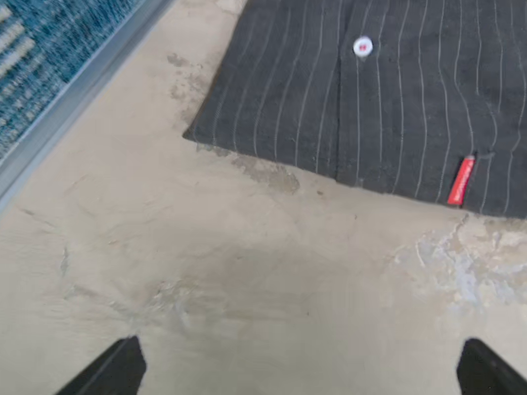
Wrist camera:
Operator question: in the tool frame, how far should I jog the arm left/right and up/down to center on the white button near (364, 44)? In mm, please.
44 millimetres right / 60 millimetres up
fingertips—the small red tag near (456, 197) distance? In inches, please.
about 5.0 inches
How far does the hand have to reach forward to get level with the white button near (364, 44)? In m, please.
about 0.154 metres
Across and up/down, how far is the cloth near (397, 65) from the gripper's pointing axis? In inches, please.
2.4 inches right / 2.0 inches up
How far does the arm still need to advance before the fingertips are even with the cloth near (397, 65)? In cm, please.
about 13.9 centimetres
